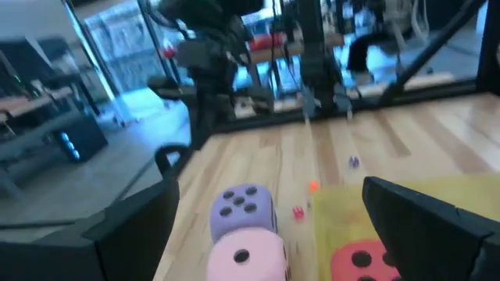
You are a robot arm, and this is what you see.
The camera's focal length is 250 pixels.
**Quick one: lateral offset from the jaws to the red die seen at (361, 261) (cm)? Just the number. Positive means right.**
8.8

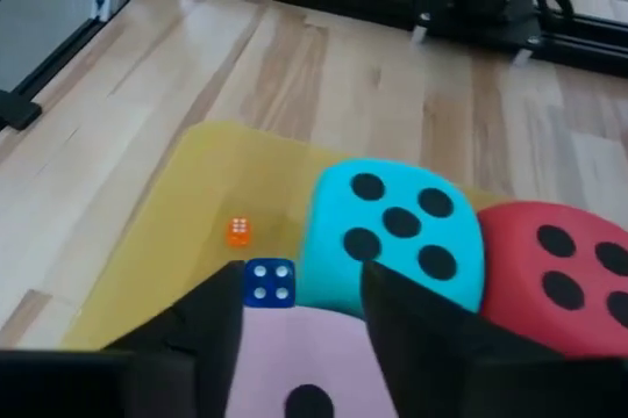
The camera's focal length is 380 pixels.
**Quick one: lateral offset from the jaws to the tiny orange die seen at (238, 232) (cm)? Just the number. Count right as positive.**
-3.0

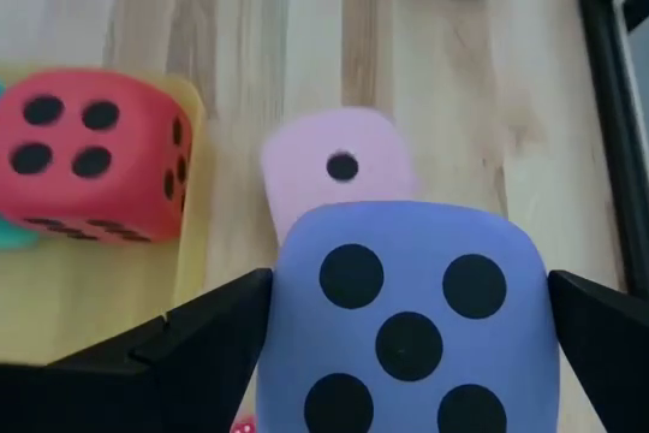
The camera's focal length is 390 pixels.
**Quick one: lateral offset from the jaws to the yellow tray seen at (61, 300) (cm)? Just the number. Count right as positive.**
-20.7

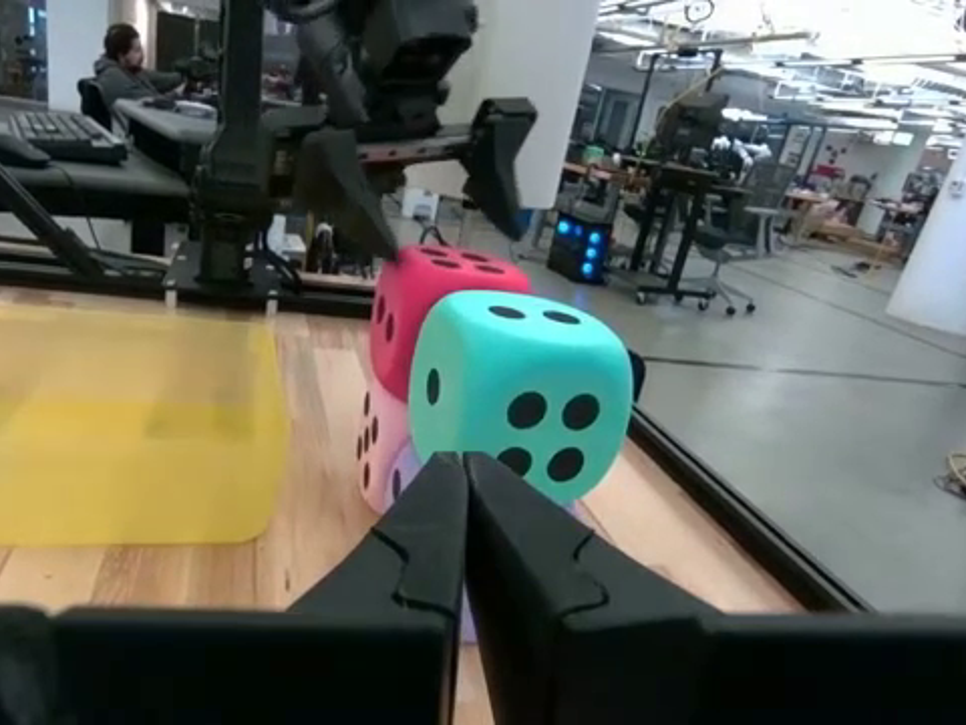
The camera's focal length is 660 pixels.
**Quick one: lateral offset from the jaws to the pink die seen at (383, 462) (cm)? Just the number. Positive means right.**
-2.1

